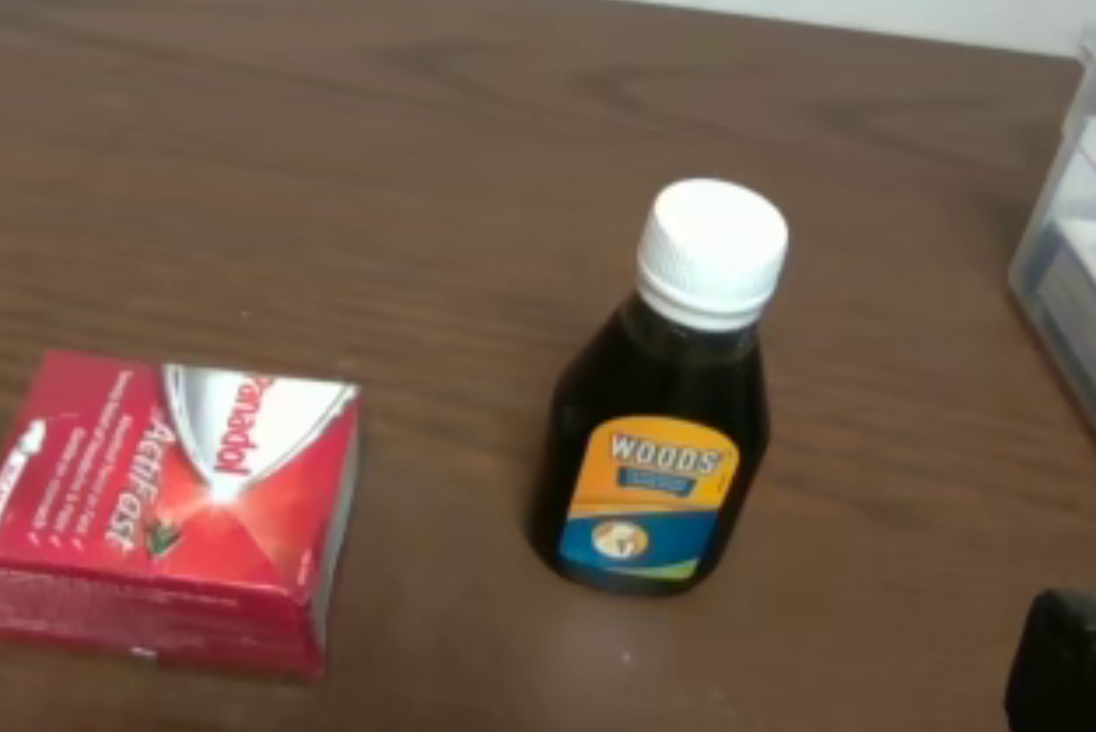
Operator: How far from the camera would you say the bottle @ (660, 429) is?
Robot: 26.3 cm.
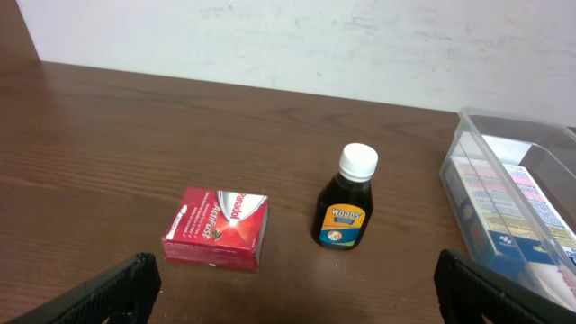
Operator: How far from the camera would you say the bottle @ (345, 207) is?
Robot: 26.2 cm.
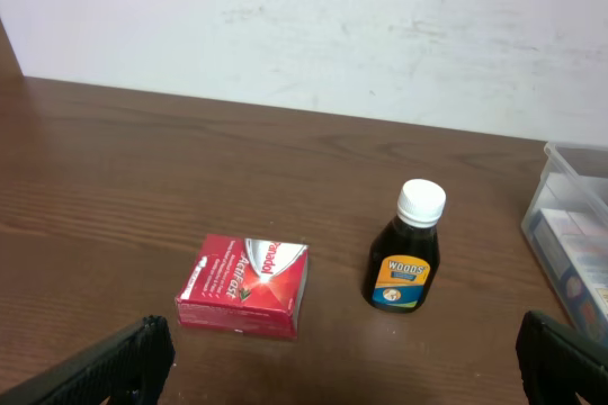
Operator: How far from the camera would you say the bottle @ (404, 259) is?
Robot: 26.3 cm.
